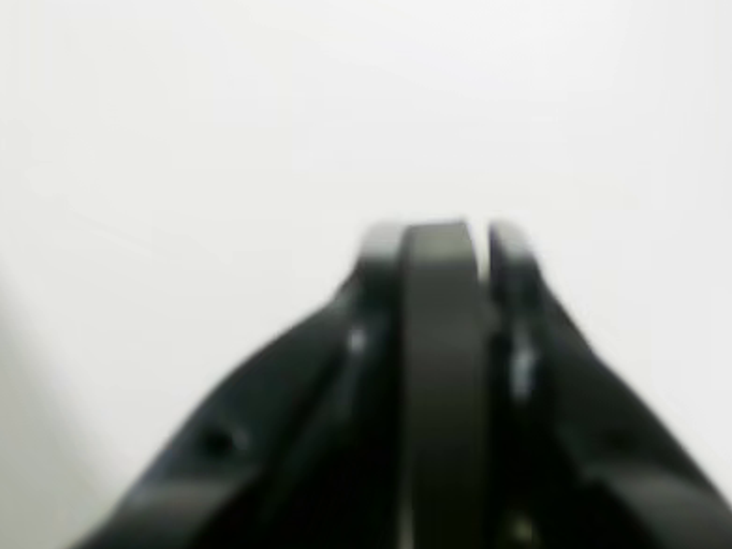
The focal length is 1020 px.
**I want to know how far the surface at 15,452 is from the camera. Report lengths in cm. A rough figure will do.**
42

**Which is nearest the camera out of the surface at 723,534 and the surface at 176,128?**
surface at 723,534

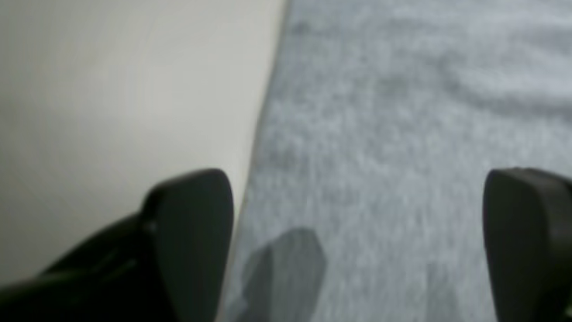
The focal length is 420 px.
**I want to know how far the surface at 312,50 is from the camera. Report lengths in cm. A rough figure will do.**
21

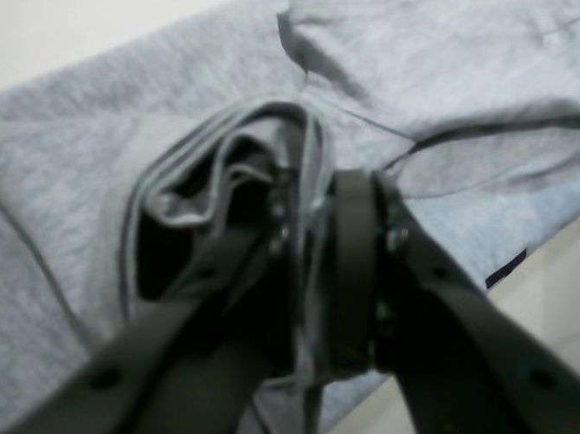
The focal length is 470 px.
**I want to know how far the surface at 555,160 is from the camera. Report lengths in cm. A rough figure will do.**
26

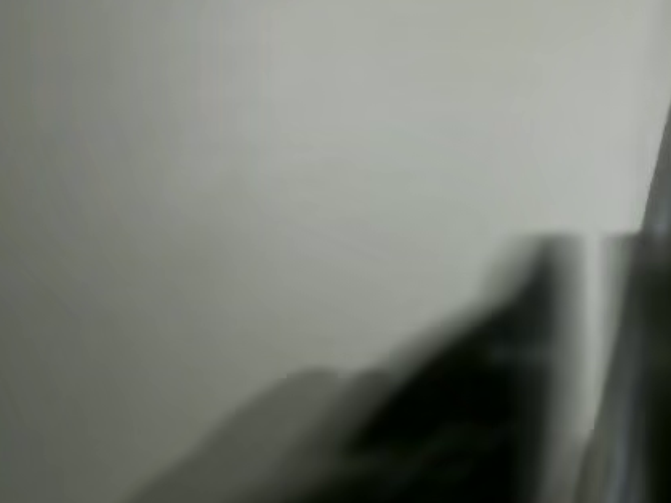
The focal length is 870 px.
**I want to know how far the surface at 641,95 is from the camera. Report lengths in cm. A rough figure will do.**
19

